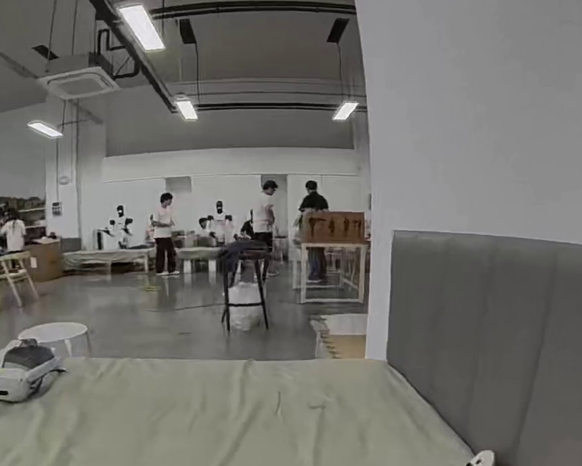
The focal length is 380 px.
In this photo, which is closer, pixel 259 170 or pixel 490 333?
pixel 490 333

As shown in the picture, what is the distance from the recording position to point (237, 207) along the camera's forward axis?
23.894 ft

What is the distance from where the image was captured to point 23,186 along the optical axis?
22.328 feet

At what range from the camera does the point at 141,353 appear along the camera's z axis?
2541 millimetres

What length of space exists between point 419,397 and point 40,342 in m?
1.346

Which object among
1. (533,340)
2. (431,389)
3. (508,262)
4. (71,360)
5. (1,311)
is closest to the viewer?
(533,340)

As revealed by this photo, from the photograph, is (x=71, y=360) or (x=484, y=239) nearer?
(x=484, y=239)

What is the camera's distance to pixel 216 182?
732.3 centimetres

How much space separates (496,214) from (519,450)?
0.419 m

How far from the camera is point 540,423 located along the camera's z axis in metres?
0.430

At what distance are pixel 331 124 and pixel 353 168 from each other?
104.8cm

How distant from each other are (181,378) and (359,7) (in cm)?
163.2

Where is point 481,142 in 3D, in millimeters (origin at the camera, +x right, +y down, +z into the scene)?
(401, -202, 754)

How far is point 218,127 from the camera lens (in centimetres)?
757.2

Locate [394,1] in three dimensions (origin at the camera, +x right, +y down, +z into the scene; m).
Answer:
(0.375, -0.790, 1.161)

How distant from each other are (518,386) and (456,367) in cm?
19.8

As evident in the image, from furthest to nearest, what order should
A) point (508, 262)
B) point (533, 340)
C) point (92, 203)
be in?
point (92, 203) → point (508, 262) → point (533, 340)

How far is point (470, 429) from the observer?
599 mm

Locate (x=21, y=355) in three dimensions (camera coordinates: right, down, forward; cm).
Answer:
(-65.3, 27.5, 73.7)

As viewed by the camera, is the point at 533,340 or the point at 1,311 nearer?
the point at 533,340

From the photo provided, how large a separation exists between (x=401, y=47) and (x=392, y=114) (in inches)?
9.17

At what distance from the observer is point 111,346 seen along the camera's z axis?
265.6 cm

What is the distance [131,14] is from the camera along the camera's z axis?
148.69 inches
